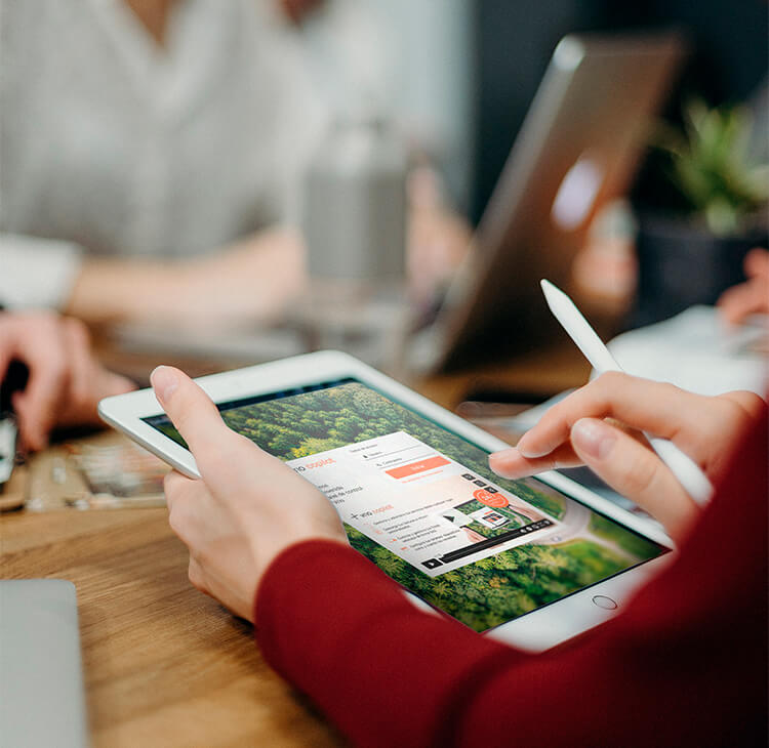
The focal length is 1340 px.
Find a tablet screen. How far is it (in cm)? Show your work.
Location: (435, 502)
Endpoints: (152, 416), (599, 580)
Size in the image = sqrt((599 - 152)^2 + (580 - 416)^2) = 476 px
True size ≈ 21.7 cm
Depth = focal length * true size / size in the image = 1340 * 21.7 / 476 = 61.1 cm
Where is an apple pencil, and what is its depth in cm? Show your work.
Location: (609, 363)
Endpoints: (541, 281), (707, 500)
Size in the image = sqrt((707 - 541)^2 + (500 - 281)^2) = 275 px
True size ≈ 12.9 cm
Depth = focal length * true size / size in the image = 1340 * 12.9 / 275 = 62.9 cm
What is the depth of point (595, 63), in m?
0.91
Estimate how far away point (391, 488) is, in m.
0.61
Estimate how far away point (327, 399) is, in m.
0.66
